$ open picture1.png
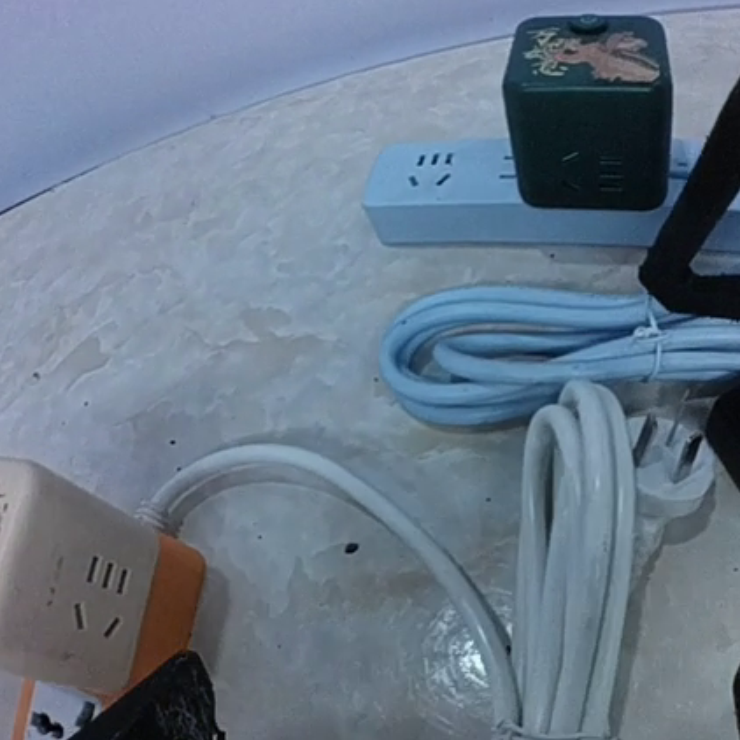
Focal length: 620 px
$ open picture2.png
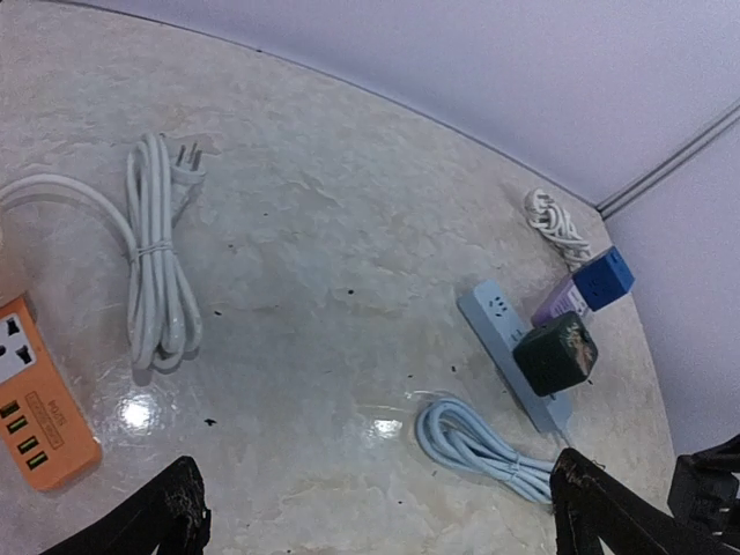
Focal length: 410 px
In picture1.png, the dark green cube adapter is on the right.
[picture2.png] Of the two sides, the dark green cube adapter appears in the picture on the right.
